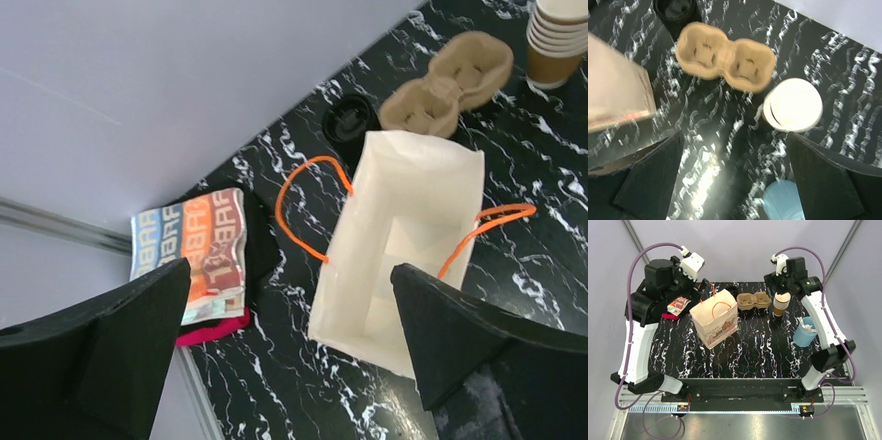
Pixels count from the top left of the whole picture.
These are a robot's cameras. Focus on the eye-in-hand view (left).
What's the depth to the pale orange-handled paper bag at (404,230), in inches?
About 22.8 inches.
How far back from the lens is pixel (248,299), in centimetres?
About 65.1 centimetres.
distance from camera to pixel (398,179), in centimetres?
About 43.7 centimetres.
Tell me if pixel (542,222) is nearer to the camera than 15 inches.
Nope.
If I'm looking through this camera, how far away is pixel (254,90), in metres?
About 0.666 metres.
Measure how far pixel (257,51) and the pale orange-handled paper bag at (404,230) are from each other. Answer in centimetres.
About 38.9 centimetres.
